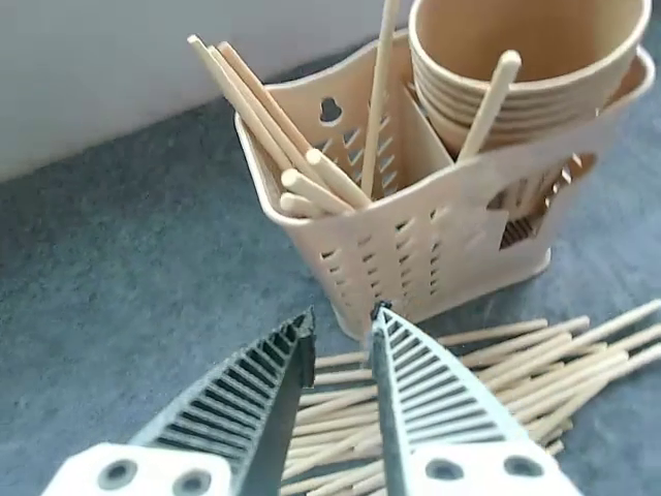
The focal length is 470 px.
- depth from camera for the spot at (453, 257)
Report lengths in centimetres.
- 23.3cm.
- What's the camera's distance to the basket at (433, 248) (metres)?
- 0.216m.
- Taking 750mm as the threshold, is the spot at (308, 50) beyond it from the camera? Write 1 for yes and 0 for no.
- 0
